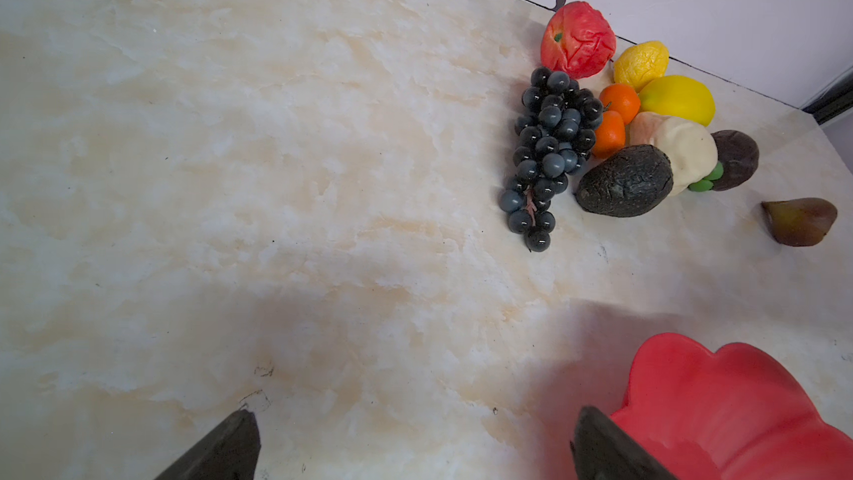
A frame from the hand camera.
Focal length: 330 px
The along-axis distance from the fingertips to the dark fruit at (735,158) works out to 27.8 cm.
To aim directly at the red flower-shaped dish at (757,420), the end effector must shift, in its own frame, down.
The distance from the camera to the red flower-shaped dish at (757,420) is 23.6 cm.
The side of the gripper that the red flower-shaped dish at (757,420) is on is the right.
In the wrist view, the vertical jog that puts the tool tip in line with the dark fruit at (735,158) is 0.4 cm up.
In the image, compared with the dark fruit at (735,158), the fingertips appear lower.
